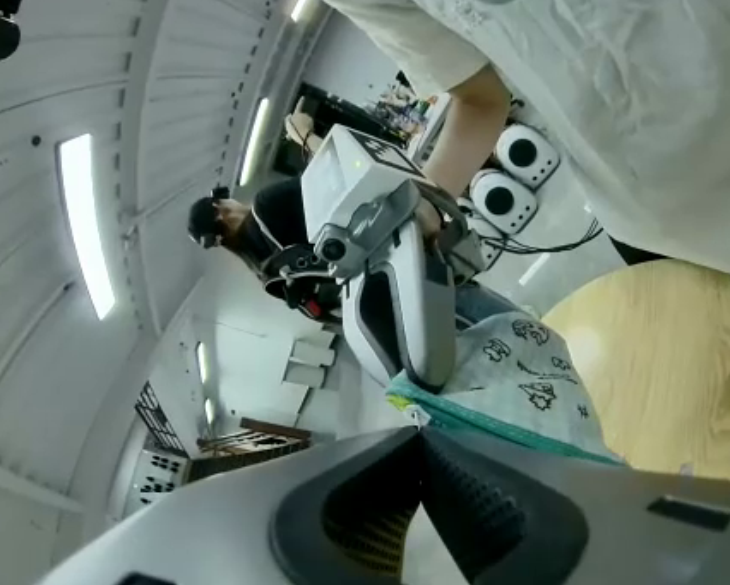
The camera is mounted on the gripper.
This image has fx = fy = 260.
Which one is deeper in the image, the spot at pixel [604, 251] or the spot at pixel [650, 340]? The spot at pixel [604, 251]
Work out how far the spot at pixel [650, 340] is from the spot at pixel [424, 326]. 0.38 metres
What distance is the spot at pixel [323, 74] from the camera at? 4.04 metres
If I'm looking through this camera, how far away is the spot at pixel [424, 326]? 0.14 metres
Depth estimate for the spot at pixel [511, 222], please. 1.47 metres
